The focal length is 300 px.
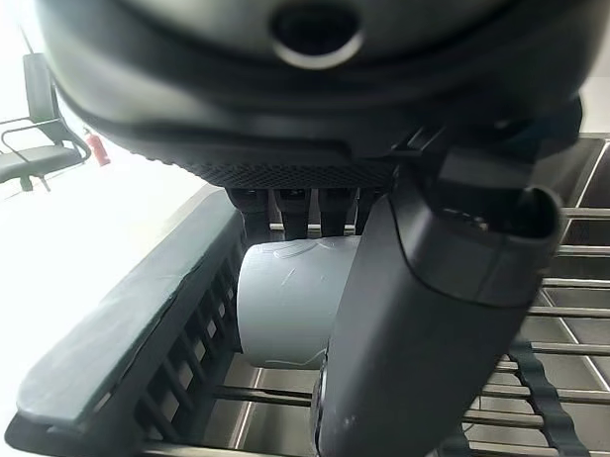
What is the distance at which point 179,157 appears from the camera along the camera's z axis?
0.221 feet

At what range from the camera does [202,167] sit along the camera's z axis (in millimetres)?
74

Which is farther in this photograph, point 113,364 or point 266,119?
point 113,364

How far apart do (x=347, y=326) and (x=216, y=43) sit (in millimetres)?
61

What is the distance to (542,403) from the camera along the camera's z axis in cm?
14.0

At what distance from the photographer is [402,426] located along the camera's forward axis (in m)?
0.07

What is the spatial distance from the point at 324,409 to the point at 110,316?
94 millimetres

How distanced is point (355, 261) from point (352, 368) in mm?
25

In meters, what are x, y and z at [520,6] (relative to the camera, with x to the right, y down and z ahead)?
(0.028, -0.029, 0.039)

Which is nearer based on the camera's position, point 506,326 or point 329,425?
point 506,326

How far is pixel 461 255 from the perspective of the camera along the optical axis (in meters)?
0.05

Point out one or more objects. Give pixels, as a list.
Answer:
- cup (292,302)

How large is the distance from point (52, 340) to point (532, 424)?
0.688 feet

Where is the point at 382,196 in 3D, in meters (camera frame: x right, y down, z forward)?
(0.018, -0.007, 0.068)

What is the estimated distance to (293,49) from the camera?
48 mm

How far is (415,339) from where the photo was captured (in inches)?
2.20

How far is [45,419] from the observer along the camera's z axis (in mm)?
90

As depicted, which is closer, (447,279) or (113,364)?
(447,279)
